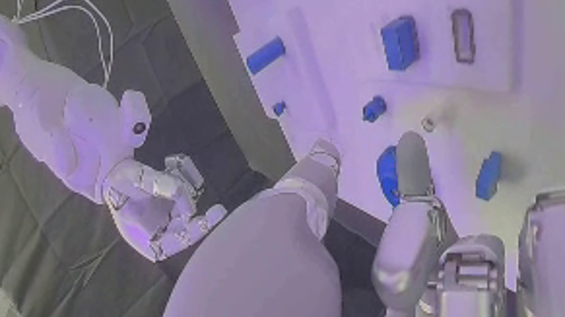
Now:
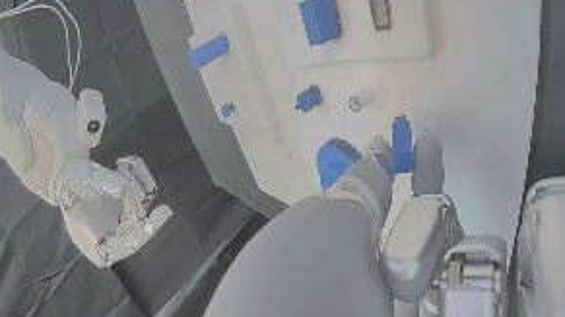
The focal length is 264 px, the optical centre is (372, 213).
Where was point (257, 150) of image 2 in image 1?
[307, 146]
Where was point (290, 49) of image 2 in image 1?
[357, 62]
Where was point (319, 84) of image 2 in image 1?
[385, 97]
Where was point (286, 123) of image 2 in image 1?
[343, 126]
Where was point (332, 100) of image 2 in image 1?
[400, 115]
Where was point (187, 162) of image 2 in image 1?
[220, 145]
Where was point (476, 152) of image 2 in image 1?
[542, 181]
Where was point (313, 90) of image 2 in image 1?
[378, 101]
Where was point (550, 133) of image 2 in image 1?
out of view
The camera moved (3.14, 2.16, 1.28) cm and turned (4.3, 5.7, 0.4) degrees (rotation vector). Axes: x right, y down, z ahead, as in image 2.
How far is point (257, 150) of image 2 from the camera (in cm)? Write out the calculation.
Match in image 1: (307, 146)
Lens distortion: too large to triangulate
Depth ≈ 34.3 cm
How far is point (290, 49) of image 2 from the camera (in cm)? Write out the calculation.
Match in image 1: (357, 62)
Lens distortion: too large to triangulate
Depth ≈ 18.1 cm
